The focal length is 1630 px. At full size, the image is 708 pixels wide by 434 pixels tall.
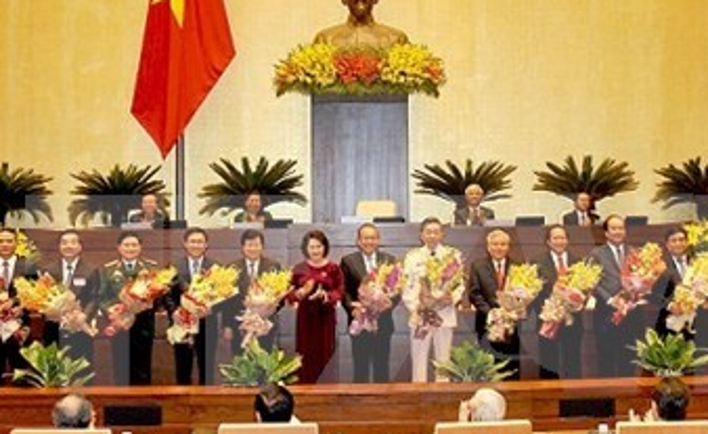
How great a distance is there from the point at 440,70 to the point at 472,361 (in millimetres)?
4575

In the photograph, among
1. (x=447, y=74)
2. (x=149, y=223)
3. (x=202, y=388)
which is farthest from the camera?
(x=447, y=74)

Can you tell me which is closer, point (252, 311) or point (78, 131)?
point (252, 311)

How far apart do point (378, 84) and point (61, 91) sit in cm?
328

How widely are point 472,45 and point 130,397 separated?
22.4 feet

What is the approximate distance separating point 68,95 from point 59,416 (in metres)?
8.03

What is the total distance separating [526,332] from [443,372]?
1.35 meters

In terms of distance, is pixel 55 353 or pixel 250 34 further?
pixel 250 34

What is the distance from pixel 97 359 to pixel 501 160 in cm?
495

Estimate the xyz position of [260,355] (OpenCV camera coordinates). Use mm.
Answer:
(-487, 723, 8599)

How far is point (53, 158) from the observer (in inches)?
570

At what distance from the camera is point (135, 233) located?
37.3 ft

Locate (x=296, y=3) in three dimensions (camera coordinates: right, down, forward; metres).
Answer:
(-0.51, -1.91, 14.48)

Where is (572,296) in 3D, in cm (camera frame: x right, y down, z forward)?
(129, 47, 958)

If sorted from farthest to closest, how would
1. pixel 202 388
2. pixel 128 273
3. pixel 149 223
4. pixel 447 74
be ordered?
pixel 447 74 → pixel 149 223 → pixel 128 273 → pixel 202 388

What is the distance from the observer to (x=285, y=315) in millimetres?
11219

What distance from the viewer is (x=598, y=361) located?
1061cm

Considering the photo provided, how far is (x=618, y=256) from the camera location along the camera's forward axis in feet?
35.5

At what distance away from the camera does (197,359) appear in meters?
10.4

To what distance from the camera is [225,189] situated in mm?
12454

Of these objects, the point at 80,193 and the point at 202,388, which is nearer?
the point at 202,388

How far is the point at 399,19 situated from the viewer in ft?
47.5

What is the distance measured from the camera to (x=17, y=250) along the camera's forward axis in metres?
10.9
